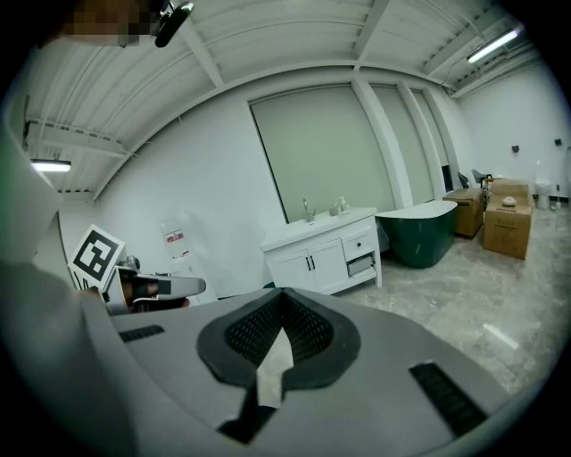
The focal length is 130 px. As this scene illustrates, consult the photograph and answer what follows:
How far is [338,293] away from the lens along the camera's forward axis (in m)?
1.27

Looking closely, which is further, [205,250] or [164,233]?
[205,250]

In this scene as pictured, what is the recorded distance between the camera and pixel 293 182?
5.312 ft

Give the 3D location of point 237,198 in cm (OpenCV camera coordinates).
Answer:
(-55.7, -29.6, 151.5)

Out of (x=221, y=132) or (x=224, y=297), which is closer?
(x=221, y=132)

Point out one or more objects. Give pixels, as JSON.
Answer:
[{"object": "dark green bathtub", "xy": [429, 233]}]

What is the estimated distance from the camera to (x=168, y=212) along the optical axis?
1.54m

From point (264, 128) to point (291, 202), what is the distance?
1.06 metres

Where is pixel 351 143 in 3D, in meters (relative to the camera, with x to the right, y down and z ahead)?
(0.904, -1.093, 1.558)

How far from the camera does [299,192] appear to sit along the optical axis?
1.63 m

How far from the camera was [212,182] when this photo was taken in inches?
59.12

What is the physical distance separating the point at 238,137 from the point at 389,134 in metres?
2.02

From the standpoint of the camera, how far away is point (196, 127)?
1425 mm

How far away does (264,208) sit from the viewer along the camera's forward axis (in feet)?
4.98

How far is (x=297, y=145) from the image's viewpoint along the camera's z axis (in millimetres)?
1571

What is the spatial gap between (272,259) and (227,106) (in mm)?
2023

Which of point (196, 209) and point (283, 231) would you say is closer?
point (283, 231)

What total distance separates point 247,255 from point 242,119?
1730 millimetres
